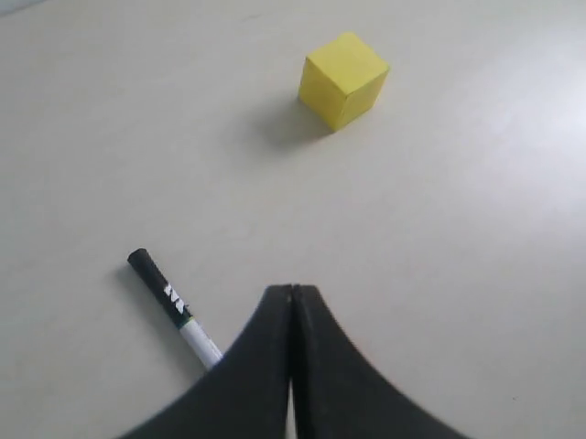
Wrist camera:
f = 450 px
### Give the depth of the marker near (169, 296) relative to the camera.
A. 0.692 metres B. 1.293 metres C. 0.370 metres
C

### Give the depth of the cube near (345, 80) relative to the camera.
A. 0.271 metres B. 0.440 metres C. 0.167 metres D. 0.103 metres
B

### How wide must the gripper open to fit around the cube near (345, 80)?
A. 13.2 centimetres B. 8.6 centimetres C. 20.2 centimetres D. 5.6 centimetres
B

